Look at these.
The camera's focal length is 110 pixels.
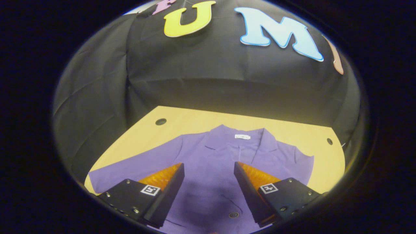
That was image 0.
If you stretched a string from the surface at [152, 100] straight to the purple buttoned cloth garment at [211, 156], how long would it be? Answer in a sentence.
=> The 3D distance between the surface at [152, 100] and the purple buttoned cloth garment at [211, 156] comes to 51.3 cm.
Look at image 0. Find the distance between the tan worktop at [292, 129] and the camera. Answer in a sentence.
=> Measured from the camera, the tan worktop at [292, 129] is 32.2 cm away.
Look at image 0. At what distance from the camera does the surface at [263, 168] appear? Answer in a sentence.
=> The surface at [263, 168] appears at a camera distance of 21.0 cm.
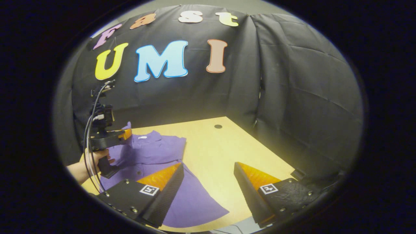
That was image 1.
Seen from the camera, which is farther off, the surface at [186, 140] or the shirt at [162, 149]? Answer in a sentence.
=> Of the surface at [186, 140] and the shirt at [162, 149], the one sitting further away is the surface at [186, 140].
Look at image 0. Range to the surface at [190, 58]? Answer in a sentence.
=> The estimated depth of the surface at [190, 58] from the camera is 35.5 cm.
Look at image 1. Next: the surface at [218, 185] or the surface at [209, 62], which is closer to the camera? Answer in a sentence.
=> Comparing the surface at [218, 185] with the surface at [209, 62], the nearer to the camera is the surface at [218, 185].
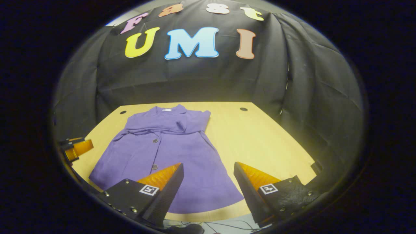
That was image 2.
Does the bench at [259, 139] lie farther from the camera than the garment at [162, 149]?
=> Yes.
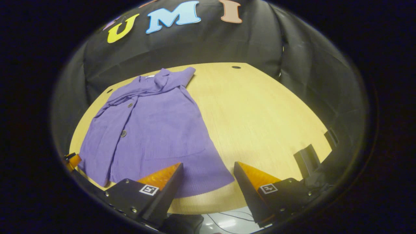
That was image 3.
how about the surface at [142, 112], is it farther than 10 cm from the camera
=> Yes.
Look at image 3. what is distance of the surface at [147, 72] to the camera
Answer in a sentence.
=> Relative to the camera, the surface at [147, 72] sits at a depth of 54.9 cm.
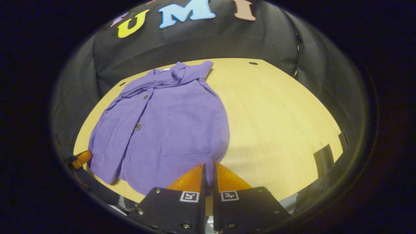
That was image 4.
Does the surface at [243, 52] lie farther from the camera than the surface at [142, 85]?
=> Yes.
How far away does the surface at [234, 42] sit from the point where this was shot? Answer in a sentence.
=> The photo places the surface at [234, 42] at a depth of 45.8 cm.
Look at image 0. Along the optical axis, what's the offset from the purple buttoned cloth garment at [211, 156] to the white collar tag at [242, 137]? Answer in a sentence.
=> Along the viewing axis, the white collar tag at [242, 137] lies beyond the purple buttoned cloth garment at [211, 156] by 5.6 cm.
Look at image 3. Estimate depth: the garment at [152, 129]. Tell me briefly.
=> The garment at [152, 129] is at a depth of 19.5 cm.
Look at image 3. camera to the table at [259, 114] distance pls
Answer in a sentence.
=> The estimated depth of the table at [259, 114] from the camera is 23.0 cm.
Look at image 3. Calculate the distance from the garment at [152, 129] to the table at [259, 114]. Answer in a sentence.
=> Measured in 3D, the distance from the garment at [152, 129] to the table at [259, 114] is 24.8 cm.
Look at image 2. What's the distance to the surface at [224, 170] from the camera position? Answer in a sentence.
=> Seen from the camera, the surface at [224, 170] lies at a depth of 24.8 cm.
